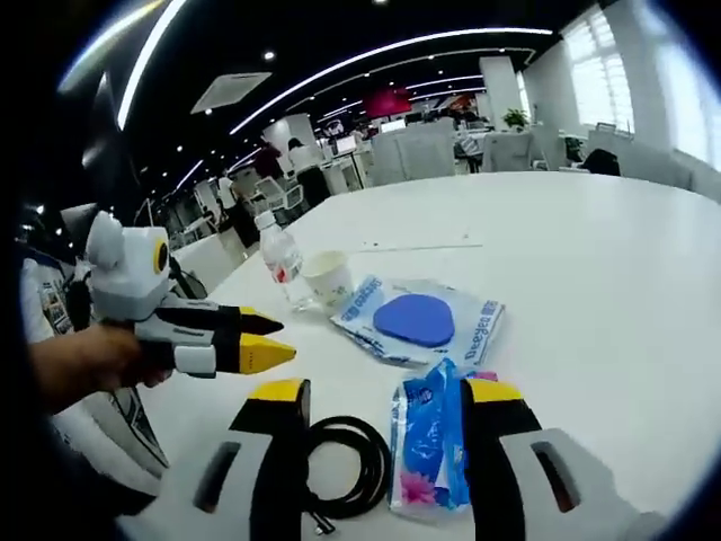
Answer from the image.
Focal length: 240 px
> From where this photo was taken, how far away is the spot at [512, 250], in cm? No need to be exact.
39 centimetres
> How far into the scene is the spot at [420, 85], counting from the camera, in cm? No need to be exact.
441 centimetres
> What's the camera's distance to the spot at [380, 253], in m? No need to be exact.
0.51 metres
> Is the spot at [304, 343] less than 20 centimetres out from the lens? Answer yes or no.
no
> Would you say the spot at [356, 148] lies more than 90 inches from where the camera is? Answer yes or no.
yes
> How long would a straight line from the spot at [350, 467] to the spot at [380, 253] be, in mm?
415 millimetres
